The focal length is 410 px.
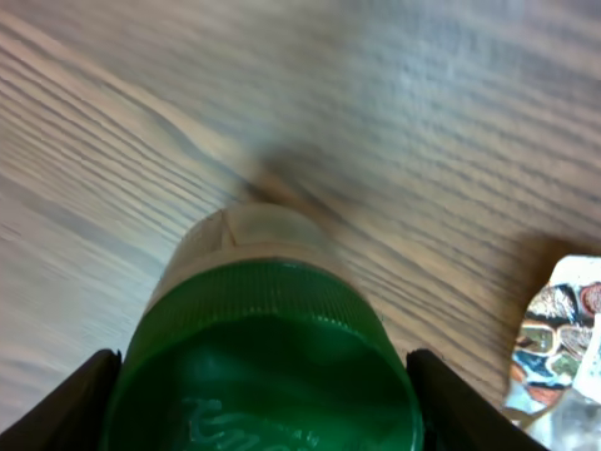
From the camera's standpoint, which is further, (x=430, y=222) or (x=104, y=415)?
(x=430, y=222)

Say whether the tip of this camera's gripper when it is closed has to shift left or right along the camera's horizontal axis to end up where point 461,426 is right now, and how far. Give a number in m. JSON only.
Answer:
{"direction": "right", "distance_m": 0.032}

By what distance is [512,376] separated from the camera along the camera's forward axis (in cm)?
19.9

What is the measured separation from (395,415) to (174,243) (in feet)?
0.487

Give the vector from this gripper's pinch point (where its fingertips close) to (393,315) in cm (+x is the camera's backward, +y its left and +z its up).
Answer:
(-11.2, -5.2, -1.0)

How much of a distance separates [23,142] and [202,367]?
17.6 cm

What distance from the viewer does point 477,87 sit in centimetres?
17.2

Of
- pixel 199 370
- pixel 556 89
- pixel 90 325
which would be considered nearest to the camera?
pixel 199 370

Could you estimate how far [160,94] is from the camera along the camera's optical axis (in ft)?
0.585

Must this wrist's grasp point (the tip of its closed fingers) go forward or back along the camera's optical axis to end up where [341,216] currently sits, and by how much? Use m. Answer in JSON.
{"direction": "forward", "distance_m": 0.097}

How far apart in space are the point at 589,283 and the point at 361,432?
0.455 ft

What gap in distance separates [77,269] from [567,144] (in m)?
0.241

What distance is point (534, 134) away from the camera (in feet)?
0.580

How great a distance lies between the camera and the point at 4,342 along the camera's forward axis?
8.89 inches

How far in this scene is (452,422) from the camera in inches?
2.81

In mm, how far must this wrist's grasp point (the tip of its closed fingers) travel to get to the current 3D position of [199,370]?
26

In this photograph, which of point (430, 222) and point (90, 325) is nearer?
point (430, 222)

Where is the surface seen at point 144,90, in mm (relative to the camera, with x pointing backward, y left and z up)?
(-178, 70, 61)

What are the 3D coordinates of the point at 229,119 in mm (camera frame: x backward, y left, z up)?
(-180, 32, 47)

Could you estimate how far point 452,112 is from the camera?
175mm

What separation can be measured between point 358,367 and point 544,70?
0.509 ft

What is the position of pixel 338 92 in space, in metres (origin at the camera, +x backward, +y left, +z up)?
(-0.175, -0.016, 0.057)

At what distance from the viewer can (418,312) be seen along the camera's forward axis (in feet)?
0.674

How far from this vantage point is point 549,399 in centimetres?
19.0

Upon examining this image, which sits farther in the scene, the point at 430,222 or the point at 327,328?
the point at 430,222

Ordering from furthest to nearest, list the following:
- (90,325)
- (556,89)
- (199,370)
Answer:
1. (90,325)
2. (556,89)
3. (199,370)
